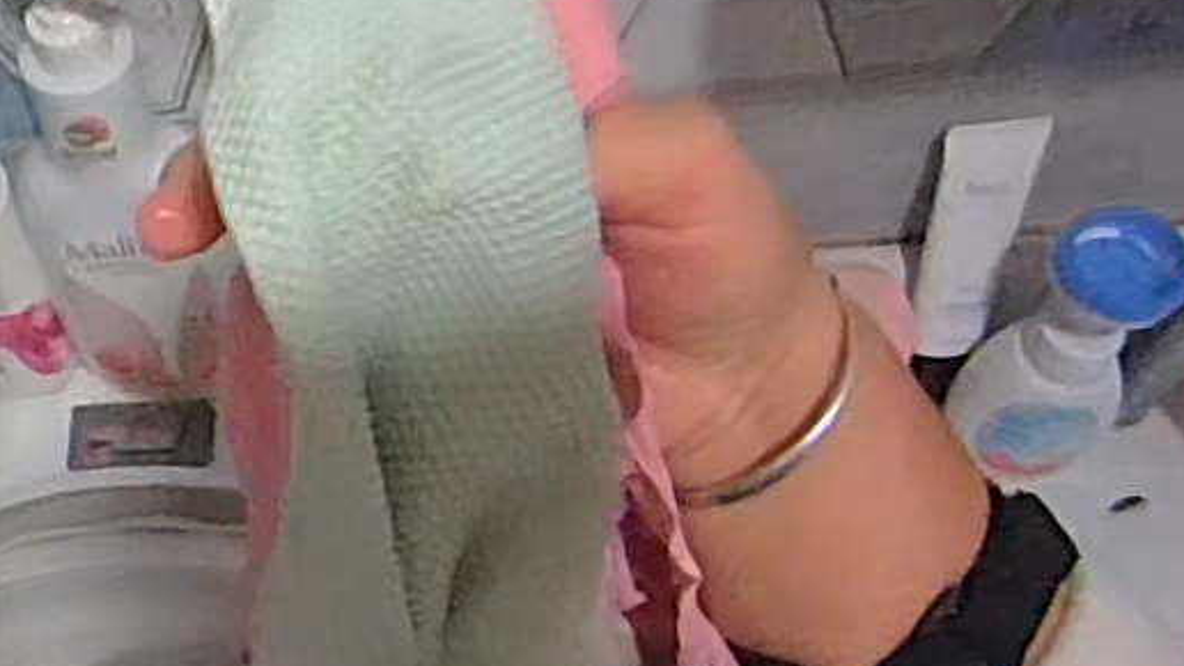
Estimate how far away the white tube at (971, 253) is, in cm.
75.8
